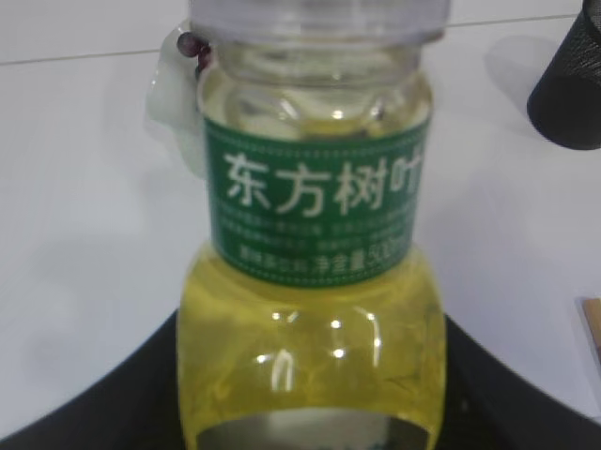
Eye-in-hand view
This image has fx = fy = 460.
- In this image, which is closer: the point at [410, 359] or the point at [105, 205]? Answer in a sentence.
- Of the two, the point at [410, 359] and the point at [105, 205], the one nearest the camera is the point at [410, 359].
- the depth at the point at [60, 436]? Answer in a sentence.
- The point at [60, 436] has a depth from the camera of 6.4 cm.
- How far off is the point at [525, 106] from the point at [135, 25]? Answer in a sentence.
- The distance of the point at [135, 25] from the point at [525, 106] is about 38.6 cm.
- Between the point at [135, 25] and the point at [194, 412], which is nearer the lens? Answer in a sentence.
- Of the point at [194, 412] and the point at [135, 25], the one in front from the camera's view is the point at [194, 412].
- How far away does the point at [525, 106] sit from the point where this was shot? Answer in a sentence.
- From where the picture was taken, the point at [525, 106] is about 41.6 cm away.
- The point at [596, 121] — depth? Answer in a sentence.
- The point at [596, 121] appears at a camera distance of 36.2 cm.
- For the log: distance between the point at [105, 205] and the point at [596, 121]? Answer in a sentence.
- The vector from the point at [105, 205] to the point at [596, 121] has a length of 39.3 cm.
